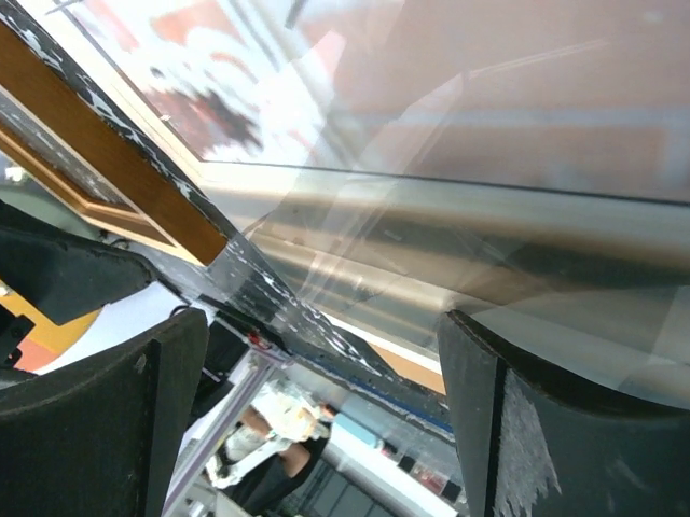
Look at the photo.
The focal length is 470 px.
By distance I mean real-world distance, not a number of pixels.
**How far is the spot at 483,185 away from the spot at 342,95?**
Between the spot at 483,185 and the spot at 342,95, the distance is 3.3 centimetres.

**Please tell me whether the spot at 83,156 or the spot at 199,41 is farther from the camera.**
Between the spot at 83,156 and the spot at 199,41, the greater distance from the camera belongs to the spot at 83,156.

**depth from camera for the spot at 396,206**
The depth of the spot at 396,206 is 11.5 centimetres.

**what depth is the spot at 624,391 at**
From the look of it, the spot at 624,391 is 12.4 centimetres from the camera.

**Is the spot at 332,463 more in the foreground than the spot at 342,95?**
No

